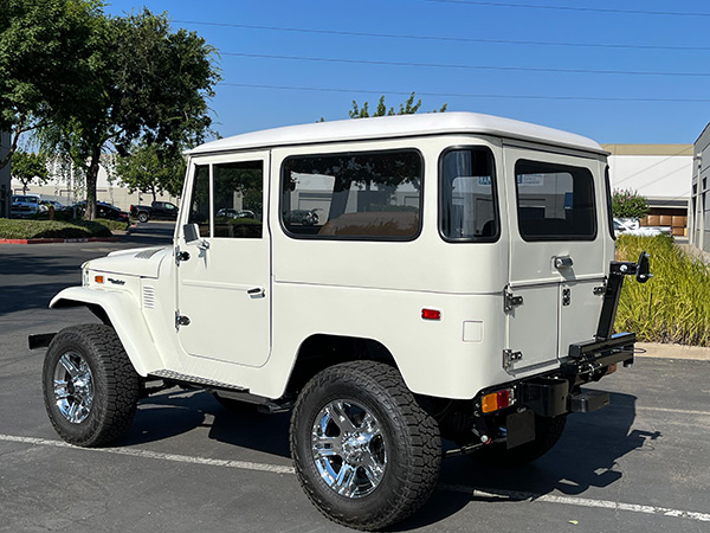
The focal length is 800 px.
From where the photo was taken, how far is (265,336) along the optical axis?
4.78 m

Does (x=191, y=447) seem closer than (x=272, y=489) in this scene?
No

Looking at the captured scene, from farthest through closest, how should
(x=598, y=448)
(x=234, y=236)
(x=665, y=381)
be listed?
(x=665, y=381)
(x=598, y=448)
(x=234, y=236)

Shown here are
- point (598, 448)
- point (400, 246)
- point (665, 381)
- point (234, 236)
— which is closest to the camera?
point (400, 246)

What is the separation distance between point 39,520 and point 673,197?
200ft

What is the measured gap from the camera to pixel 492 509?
4.66 m

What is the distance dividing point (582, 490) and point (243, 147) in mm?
3039

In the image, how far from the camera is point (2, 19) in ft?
83.2

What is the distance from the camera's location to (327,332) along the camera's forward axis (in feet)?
14.7

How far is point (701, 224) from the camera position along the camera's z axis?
3706 centimetres

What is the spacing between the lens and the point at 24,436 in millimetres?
5996

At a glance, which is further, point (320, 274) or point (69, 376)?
point (69, 376)

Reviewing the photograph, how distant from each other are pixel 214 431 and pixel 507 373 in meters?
2.91

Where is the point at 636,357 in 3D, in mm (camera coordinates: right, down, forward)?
(3342, 1077, 9477)

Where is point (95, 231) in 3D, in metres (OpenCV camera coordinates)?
(-10.48, -1.41, 32.16)

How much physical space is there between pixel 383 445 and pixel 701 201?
37726 mm

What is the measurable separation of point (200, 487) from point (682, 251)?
1432 cm

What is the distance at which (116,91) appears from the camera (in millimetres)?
35562

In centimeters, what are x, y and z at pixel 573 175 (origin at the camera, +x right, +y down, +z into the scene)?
(138, -57, 505)

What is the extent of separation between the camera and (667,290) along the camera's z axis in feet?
32.8

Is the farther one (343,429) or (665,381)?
(665,381)

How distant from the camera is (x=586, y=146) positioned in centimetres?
502

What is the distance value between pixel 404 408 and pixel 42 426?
351 centimetres
